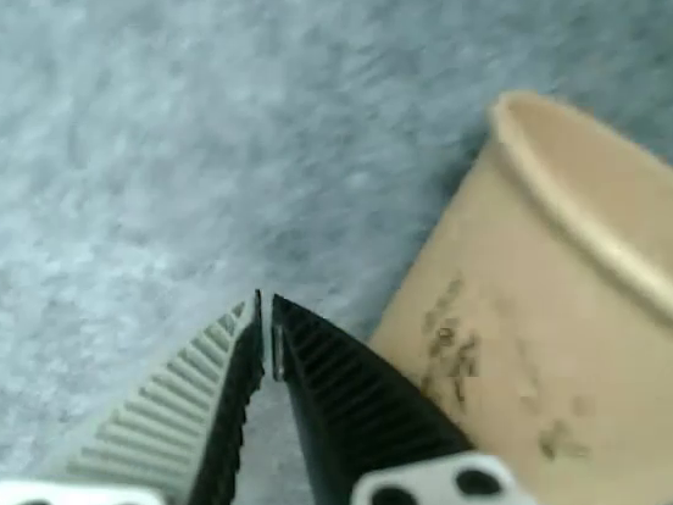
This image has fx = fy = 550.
How far is it from the surface at (128, 301) over to the surface at (354, 212)?
About 54 mm, straight-line.

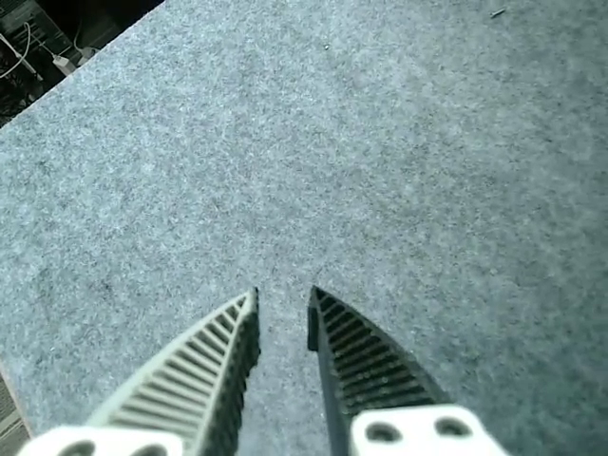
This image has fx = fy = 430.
How far is it from the surface at (371, 385) over to the surface at (34, 312)?
About 225 mm, straight-line.

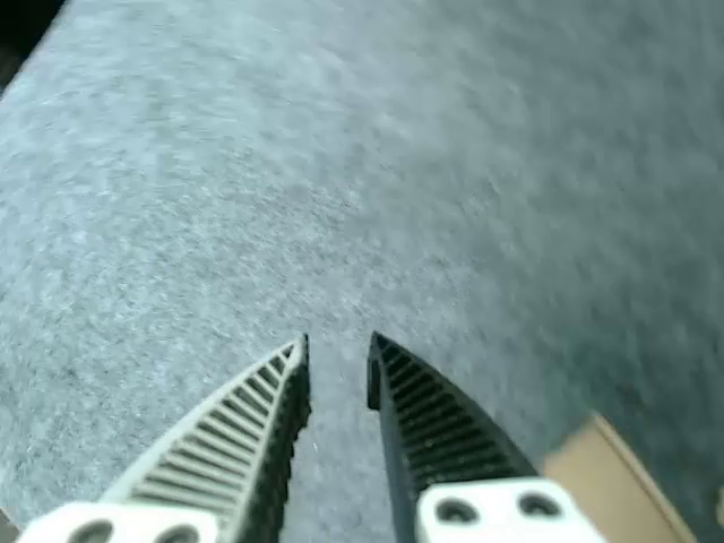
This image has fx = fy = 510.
How far is it from the surface at (600, 267) over to the surface at (551, 454)?
About 86 mm, straight-line.

